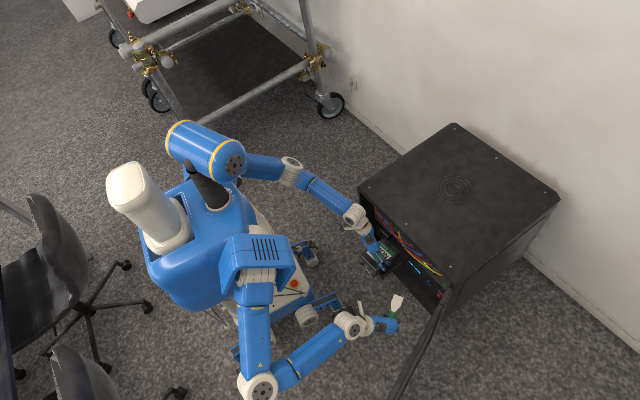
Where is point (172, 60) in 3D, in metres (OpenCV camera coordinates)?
(-0.667, -0.631, 1.663)

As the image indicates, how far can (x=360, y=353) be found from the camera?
67.30 inches

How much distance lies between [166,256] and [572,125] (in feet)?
4.340

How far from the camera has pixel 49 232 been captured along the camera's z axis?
140.1cm

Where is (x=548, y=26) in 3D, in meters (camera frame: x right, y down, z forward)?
(0.675, -0.513, 1.086)

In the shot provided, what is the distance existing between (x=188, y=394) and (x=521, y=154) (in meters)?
1.817

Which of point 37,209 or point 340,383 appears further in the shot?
point 340,383

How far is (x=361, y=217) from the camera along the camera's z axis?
1436 mm

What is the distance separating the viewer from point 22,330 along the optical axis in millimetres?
1536

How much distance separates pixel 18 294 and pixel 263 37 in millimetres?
2007

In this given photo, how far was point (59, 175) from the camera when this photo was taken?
107.35 inches

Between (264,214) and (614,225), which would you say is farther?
(264,214)

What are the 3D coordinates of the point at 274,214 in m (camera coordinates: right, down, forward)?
(-0.275, 0.088, 2.219)

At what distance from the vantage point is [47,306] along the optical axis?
1.592 meters

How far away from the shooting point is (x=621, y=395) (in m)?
1.465

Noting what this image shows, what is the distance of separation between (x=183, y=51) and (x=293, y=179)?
168.9 cm

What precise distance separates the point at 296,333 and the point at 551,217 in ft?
4.118

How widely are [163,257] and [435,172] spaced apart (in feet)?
3.433

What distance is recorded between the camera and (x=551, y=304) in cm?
169.2

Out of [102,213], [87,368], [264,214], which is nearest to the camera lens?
[87,368]

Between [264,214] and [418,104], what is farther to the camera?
[264,214]

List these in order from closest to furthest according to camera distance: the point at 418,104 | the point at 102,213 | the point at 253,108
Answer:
the point at 418,104 → the point at 102,213 → the point at 253,108

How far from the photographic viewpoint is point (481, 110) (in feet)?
4.965
